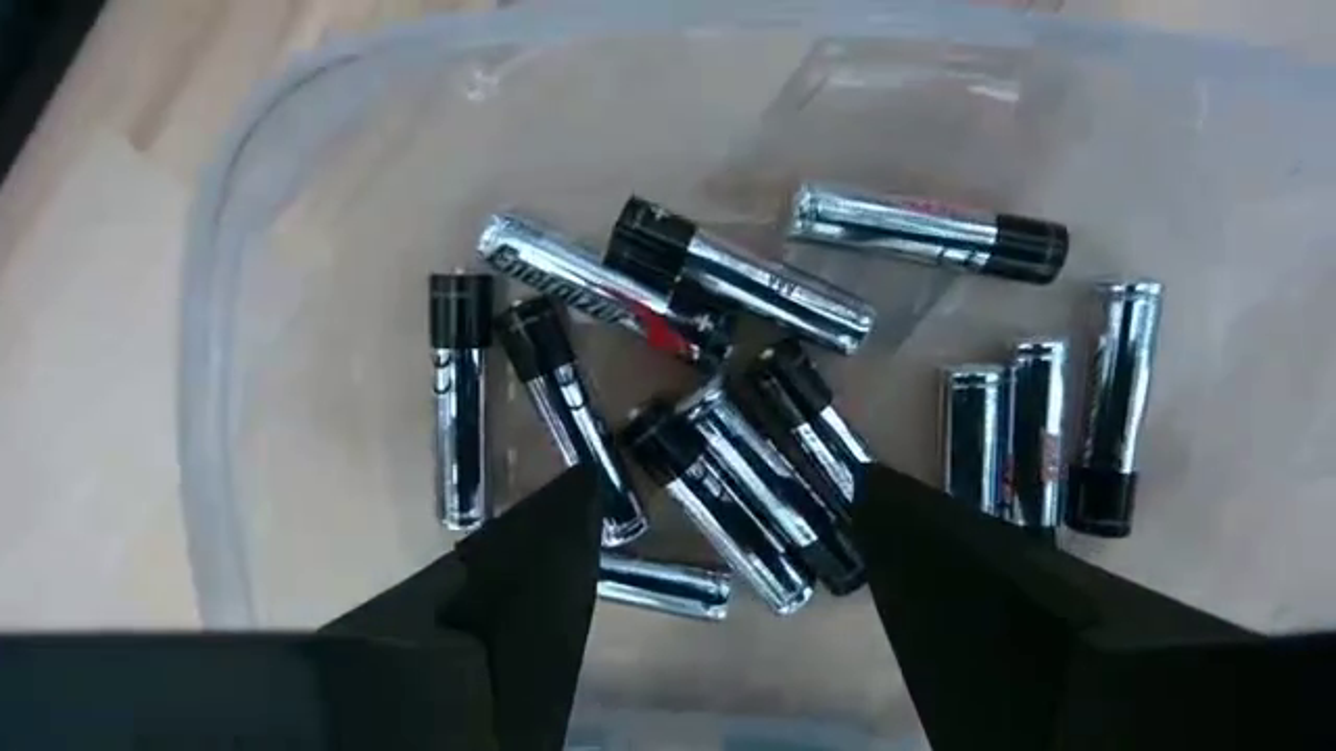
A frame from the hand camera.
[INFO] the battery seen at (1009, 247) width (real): 0.4 inches.
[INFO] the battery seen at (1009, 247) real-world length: 1.9 inches.
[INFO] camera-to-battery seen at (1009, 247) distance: 4.5 inches.
